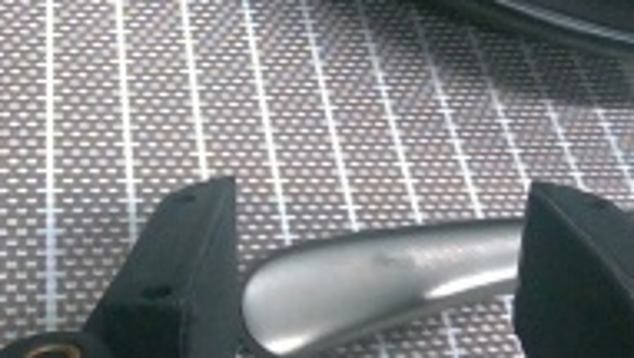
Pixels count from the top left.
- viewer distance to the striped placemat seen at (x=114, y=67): 0.14 metres
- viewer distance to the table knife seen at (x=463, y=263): 0.13 metres
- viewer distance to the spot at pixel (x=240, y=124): 0.14 metres
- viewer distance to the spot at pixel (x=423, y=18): 0.16 metres
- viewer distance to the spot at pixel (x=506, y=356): 0.12 metres
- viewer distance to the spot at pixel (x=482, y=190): 0.14 metres
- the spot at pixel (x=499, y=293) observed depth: 0.13 metres
